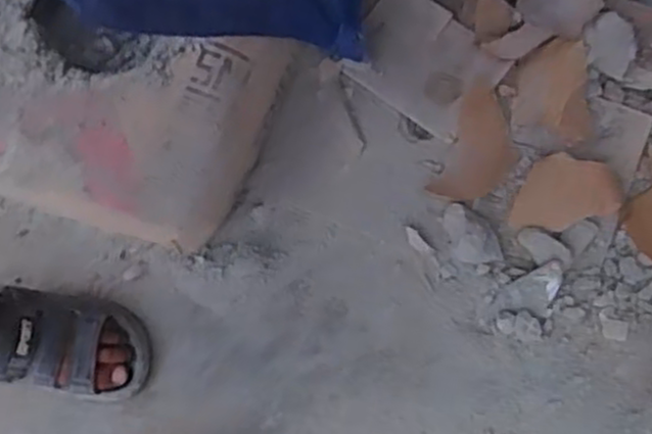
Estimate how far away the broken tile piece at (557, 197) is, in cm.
98.5
